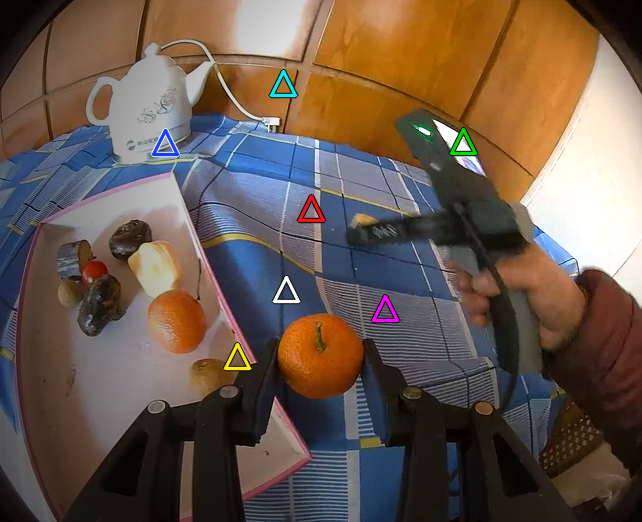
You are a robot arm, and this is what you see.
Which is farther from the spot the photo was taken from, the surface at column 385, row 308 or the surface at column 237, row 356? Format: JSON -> {"answer": "surface at column 385, row 308"}
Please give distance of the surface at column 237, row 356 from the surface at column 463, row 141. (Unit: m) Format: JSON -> {"answer_m": 0.243}
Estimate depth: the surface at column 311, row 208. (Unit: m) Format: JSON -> {"answer_m": 0.298}
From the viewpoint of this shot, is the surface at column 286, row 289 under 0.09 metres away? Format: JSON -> {"answer": false}
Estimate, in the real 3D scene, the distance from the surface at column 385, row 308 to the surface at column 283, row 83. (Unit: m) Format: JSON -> {"answer_m": 0.474}
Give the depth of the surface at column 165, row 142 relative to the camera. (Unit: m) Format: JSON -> {"answer_m": 0.288}
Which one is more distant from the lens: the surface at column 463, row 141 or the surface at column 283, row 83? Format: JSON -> {"answer": "surface at column 283, row 83"}
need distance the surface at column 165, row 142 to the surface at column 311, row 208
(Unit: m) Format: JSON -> {"answer_m": 0.266}
